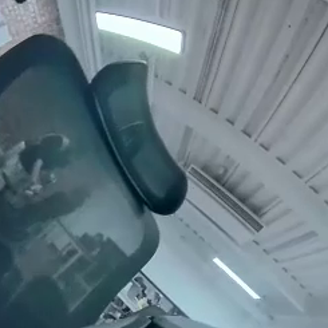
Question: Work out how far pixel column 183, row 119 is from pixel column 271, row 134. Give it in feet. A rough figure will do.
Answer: 3 feet

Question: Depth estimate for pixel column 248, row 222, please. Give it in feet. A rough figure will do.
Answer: 8 feet

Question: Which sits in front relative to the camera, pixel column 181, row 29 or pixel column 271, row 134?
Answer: pixel column 181, row 29

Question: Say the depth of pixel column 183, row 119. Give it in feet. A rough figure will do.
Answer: 8 feet

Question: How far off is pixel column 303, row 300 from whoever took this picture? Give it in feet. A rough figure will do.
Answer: 8 feet

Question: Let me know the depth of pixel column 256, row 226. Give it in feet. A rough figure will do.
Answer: 8 feet

